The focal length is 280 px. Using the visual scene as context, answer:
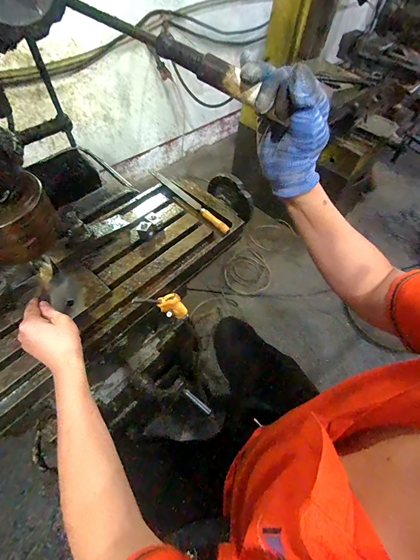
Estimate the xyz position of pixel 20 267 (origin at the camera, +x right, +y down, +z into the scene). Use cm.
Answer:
(-31.7, -2.0, 46.2)

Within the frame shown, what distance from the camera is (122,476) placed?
0.314 m

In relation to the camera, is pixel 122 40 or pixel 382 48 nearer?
pixel 382 48

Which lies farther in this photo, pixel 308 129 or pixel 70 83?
pixel 70 83

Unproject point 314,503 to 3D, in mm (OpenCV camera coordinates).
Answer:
(61, 130, 160)

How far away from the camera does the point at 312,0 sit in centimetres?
119.0

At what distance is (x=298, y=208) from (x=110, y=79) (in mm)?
1635

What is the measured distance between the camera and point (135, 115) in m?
1.741

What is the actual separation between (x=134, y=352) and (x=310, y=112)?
1.781 feet

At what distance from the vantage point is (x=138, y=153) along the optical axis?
6.277 feet

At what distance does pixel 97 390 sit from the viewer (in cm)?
56.8

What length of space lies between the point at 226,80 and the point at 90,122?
1588 millimetres

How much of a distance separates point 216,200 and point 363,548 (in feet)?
2.086

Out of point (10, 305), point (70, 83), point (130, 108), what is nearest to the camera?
point (10, 305)

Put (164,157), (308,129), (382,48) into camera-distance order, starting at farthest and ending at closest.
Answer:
(164,157)
(382,48)
(308,129)

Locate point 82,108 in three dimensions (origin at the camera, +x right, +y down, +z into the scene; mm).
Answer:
(-674, -906, 1462)

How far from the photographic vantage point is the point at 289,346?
4.937ft

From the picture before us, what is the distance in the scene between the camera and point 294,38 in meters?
1.401

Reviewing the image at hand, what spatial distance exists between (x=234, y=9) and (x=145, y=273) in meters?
2.059

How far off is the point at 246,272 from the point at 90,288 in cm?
120.1

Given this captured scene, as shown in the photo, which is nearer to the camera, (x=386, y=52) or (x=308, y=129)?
(x=308, y=129)

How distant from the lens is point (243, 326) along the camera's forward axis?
2.451ft

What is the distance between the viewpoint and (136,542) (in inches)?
10.33
